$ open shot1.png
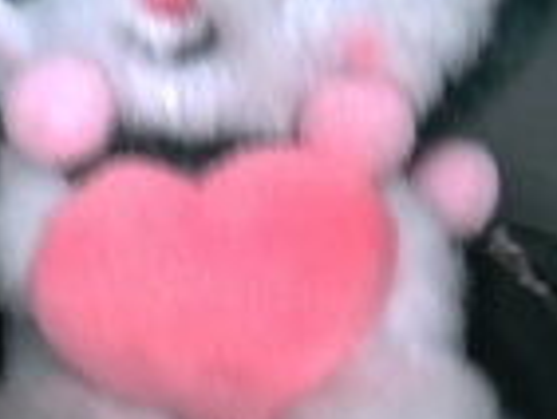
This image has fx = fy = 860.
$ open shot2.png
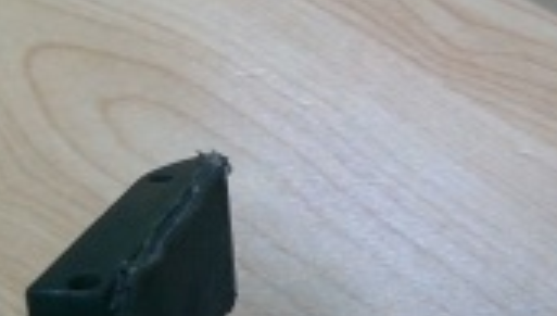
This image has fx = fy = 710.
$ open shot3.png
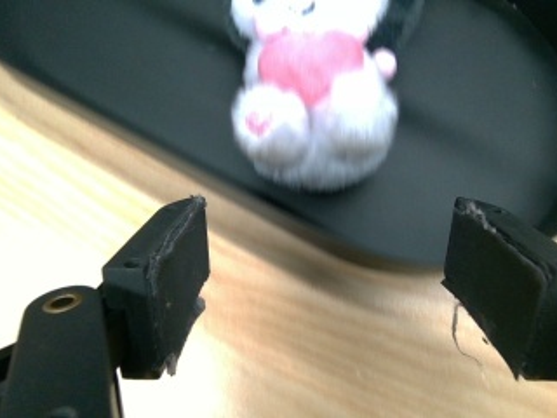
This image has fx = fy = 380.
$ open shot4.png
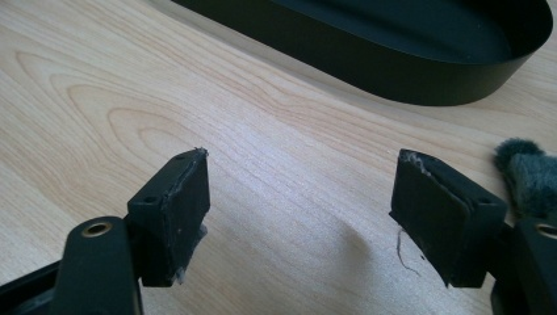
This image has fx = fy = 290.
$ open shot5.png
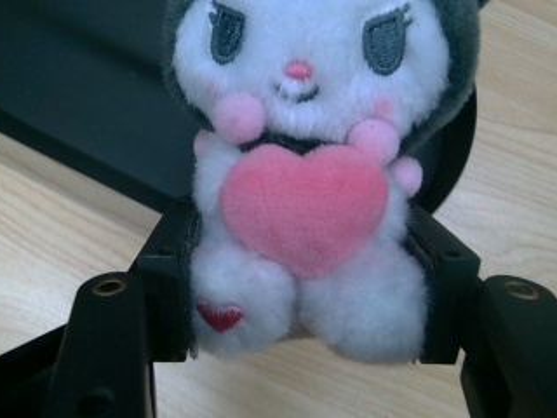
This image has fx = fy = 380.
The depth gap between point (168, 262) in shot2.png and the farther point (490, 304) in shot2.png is 38 mm.
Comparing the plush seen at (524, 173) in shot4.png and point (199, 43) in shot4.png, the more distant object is point (199, 43) in shot4.png.
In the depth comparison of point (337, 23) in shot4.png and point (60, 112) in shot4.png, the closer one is point (60, 112) in shot4.png.
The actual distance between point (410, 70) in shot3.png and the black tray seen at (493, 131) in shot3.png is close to 45 mm.
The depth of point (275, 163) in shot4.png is 132 mm.
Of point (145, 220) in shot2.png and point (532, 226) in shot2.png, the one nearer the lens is point (145, 220) in shot2.png.
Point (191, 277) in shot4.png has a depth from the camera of 103 mm.
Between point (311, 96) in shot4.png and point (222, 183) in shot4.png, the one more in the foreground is point (222, 183) in shot4.png.
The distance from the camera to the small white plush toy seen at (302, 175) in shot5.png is 72 mm.
